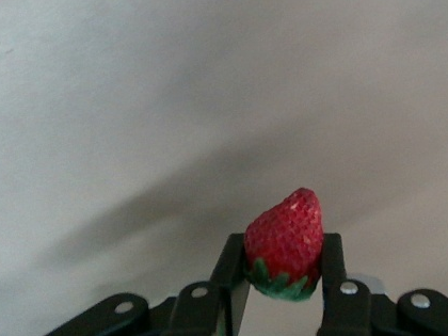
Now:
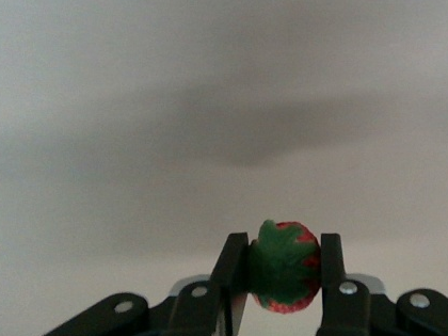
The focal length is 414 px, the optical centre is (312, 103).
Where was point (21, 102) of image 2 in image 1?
[393, 100]
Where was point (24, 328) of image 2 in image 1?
hidden
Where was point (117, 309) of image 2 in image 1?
on the gripper
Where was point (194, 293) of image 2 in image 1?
on the gripper
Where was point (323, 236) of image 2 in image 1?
on the gripper
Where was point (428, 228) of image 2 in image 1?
out of view
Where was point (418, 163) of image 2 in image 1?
out of view
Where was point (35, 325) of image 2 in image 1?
hidden
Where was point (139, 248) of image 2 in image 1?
out of view
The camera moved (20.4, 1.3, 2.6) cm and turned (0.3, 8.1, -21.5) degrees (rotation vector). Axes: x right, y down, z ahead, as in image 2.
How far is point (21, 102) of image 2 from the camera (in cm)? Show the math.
Same point in image 1: (393, 100)
Lens distortion: small
Corrected for the turn = (393, 100) rotated by (-0.3, -8.1, 21.5) degrees = (330, 121)
Parallax in x = 330 - 21 = 309 px
Pixels from centre = 330 - 312 = 18 px
Depth = (focal length * move right - pixels from centre * move ahead) / parallax = (414 * 20.4 - 18 * 2.6) / 309 = (8445.6 - 46.8) / 309 = 8398.8 / 309 = 27.2 cm
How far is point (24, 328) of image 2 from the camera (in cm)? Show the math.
Same point in image 1: hidden, so can't triangulate
Estimated depth ~ 39.3 cm
